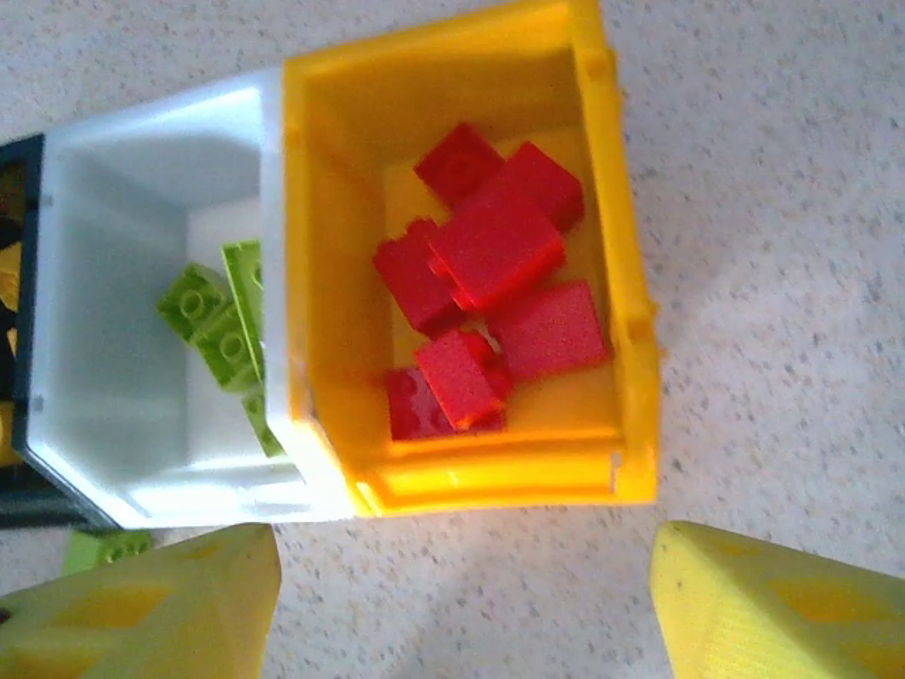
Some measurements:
### Going by the image alone, is the white bin at pixel [127, 184] on the right or the left of the yellow-orange bin at pixel [629, 311]?
Left.

### If the robot picked up the yellow-orange bin at pixel [629, 311], which way would it have to carry it in the image to reach the white bin at pixel [127, 184], down or up?
Up.

### Seen from the camera, does the yellow-orange bin at pixel [629, 311] have to move closer or farther to get over to the white bin at pixel [127, 184]?
Farther.

